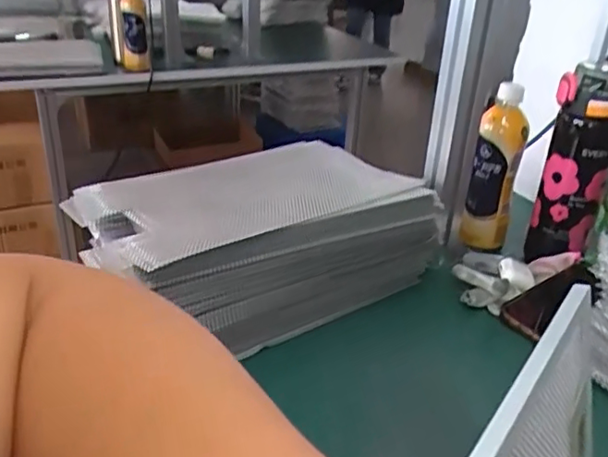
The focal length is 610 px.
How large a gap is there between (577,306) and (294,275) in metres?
0.307

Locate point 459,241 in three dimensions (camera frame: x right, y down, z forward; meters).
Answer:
(0.207, 0.018, 0.809)

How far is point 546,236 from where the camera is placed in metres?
0.797

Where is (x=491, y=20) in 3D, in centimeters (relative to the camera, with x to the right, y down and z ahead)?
(20.5, -22.8, 66.8)

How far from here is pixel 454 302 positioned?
0.731m

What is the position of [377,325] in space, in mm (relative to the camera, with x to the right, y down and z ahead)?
(89, 117, 739)

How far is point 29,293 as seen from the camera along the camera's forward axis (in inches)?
10.17

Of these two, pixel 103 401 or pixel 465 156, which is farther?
pixel 465 156

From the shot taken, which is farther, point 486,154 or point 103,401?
point 486,154

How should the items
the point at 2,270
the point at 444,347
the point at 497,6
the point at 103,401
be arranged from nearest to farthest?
the point at 103,401 < the point at 2,270 < the point at 497,6 < the point at 444,347

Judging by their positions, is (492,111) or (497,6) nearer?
(497,6)

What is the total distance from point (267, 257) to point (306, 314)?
0.288 feet

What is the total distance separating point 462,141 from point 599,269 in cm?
23.8

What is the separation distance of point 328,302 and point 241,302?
0.360 feet

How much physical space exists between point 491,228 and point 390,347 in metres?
0.222

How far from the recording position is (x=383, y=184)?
0.795 m

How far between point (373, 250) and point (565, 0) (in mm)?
816

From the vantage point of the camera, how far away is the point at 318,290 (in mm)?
639

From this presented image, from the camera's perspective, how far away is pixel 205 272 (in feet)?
1.821

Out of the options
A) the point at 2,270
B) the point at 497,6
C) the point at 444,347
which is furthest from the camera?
the point at 444,347

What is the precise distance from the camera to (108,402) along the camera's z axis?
0.212 metres

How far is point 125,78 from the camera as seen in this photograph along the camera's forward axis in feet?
5.029

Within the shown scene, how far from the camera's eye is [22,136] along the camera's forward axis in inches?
61.66
